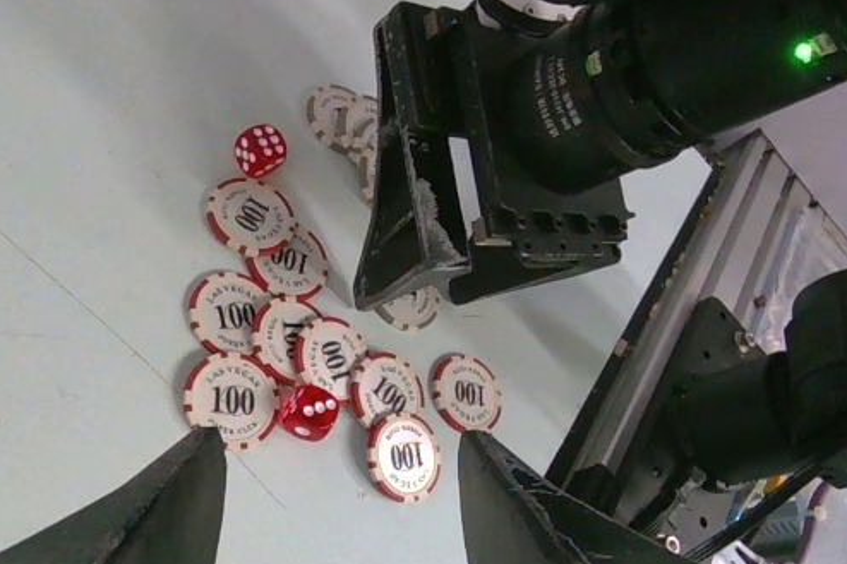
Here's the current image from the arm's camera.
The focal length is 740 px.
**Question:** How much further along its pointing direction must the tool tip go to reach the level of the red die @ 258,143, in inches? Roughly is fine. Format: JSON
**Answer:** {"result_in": 8}

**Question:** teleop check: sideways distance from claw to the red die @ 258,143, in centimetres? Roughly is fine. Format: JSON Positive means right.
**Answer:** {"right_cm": -4}

